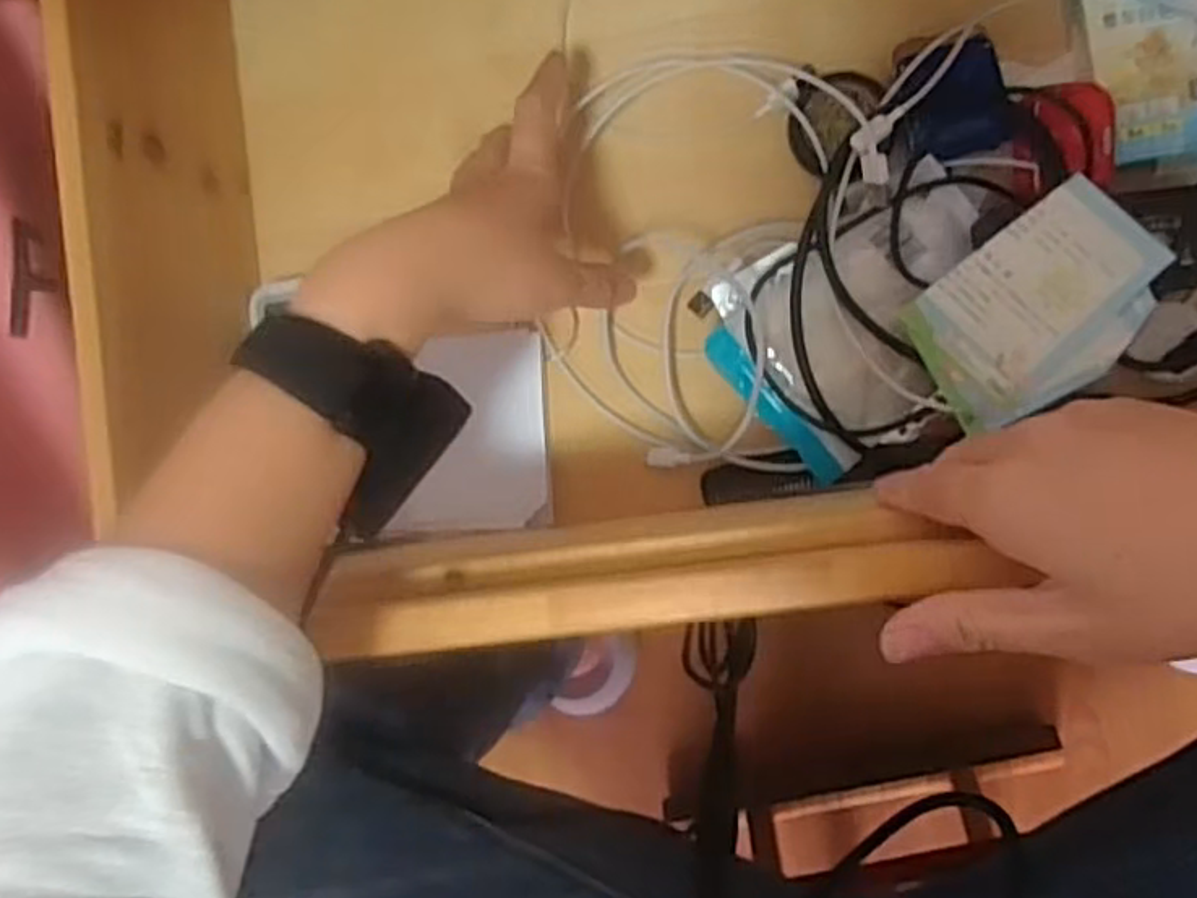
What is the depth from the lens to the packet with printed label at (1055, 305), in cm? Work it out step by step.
Edges: (938, 394), (1148, 231)
True span across the view: about 12.0 cm
Apparent span = sqrt((1148 - 938)^2 + (394 - 231)^2) = 266 px
Focal length: about 980 px
Distance = focal length * true span / apparent span = 980 * 12.0 / 266 = 44.2 cm
